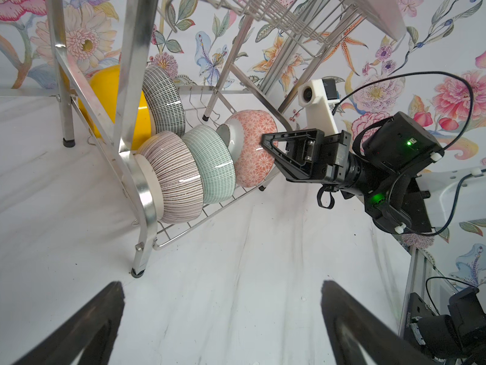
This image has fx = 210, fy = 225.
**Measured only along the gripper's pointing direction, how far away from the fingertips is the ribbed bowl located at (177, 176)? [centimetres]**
It's 13.3 centimetres.

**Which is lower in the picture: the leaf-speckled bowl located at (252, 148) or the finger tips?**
In the picture, the finger tips appear lower than the leaf-speckled bowl located at (252, 148).

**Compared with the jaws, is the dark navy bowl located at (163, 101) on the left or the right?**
My answer: left.

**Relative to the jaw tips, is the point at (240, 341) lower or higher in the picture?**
In the picture, the point at (240, 341) appears lower than the jaw tips.

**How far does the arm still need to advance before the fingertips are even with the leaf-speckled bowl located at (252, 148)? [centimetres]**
20.2 centimetres along the approach axis.

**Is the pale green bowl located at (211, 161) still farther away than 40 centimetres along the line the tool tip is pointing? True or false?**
False.

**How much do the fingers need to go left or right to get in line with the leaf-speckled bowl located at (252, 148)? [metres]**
I'd say 0.044 metres to the right.

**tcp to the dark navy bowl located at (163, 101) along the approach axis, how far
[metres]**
Close to 0.241 metres.

